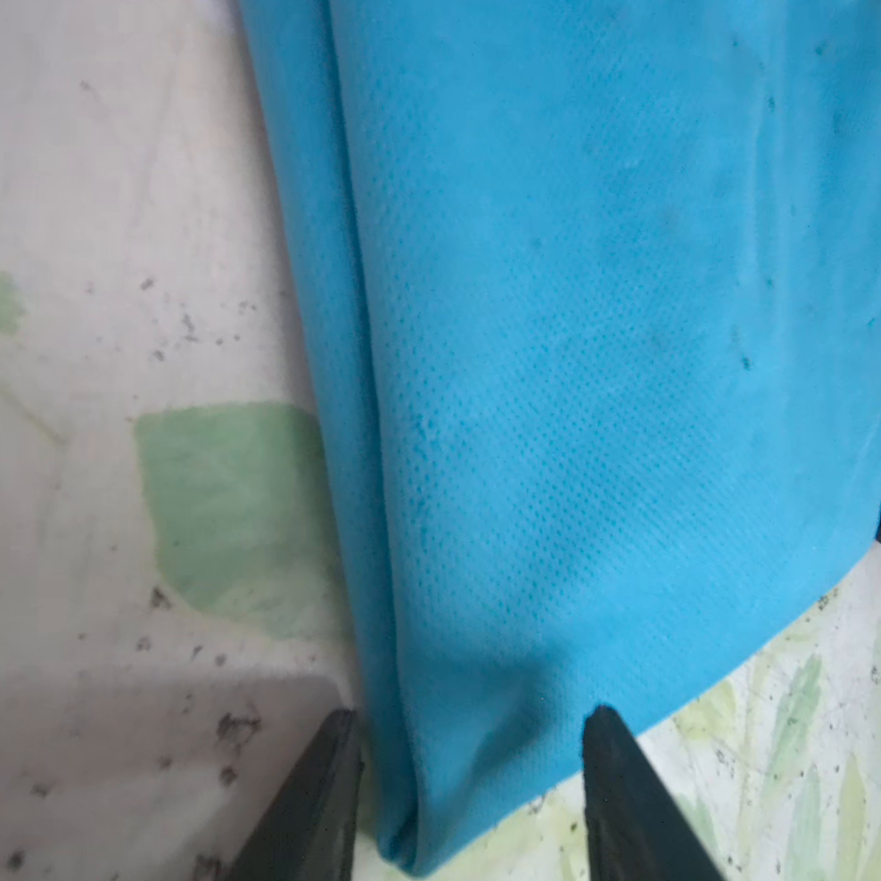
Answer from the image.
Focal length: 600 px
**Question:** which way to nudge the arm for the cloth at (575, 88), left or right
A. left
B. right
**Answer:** B. right

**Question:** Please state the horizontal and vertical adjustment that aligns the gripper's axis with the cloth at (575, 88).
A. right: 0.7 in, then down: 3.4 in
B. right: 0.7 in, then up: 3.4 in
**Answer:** B. right: 0.7 in, then up: 3.4 in

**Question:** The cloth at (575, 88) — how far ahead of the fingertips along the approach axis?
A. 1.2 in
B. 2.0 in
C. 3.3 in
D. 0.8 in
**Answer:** B. 2.0 in

